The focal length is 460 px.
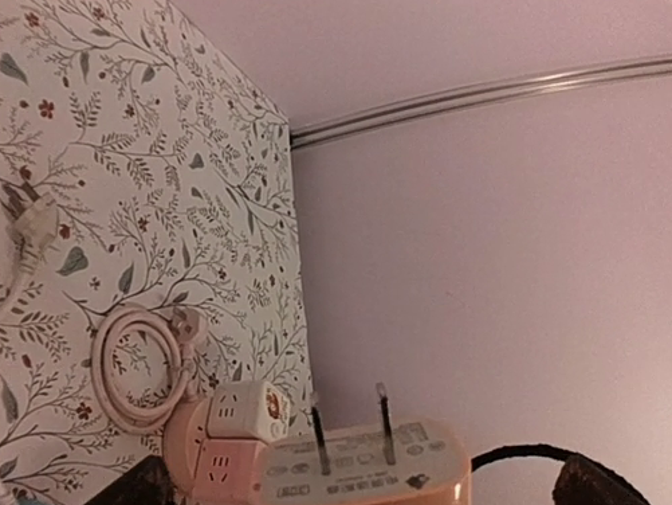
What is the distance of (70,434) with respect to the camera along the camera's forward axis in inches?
11.00

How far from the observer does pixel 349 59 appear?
0.67 m

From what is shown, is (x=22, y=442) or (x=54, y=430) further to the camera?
(x=54, y=430)

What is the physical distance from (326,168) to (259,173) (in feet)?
0.68

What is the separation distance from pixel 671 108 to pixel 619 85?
0.358ft

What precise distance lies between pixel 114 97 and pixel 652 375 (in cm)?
82.1

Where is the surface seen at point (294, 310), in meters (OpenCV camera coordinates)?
(-0.064, 0.089, 0.694)

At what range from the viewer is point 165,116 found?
18.24 inches

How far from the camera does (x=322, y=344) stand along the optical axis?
0.79m

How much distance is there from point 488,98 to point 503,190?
0.17 metres

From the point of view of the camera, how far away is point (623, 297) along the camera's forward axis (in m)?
0.63

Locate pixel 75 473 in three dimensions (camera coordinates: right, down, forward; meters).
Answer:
(-0.193, 0.160, 0.273)

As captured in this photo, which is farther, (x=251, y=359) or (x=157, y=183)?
(x=251, y=359)

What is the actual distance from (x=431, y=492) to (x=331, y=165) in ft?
2.63

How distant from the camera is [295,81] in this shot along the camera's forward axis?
70.7 centimetres

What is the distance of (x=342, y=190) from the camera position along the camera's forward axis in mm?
828

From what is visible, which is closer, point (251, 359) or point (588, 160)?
point (251, 359)

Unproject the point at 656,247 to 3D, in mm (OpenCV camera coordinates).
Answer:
(525, -8, 624)

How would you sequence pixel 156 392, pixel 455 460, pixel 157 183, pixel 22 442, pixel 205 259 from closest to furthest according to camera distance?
pixel 455 460, pixel 22 442, pixel 156 392, pixel 157 183, pixel 205 259

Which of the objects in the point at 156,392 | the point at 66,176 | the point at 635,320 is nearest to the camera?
the point at 66,176

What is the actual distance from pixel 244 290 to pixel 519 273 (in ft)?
1.41

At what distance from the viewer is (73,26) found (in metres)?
0.34

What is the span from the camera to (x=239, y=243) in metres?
0.58
